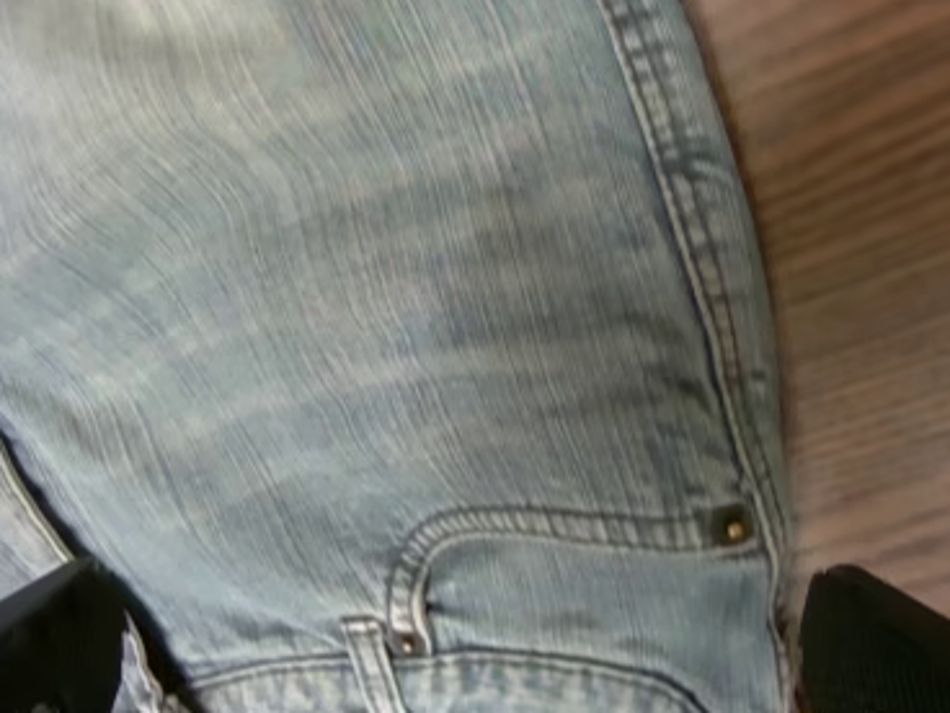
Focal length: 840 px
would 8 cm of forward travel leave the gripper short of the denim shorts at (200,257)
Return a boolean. true
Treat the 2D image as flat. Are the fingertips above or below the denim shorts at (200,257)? below
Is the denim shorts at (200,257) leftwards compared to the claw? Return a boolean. true
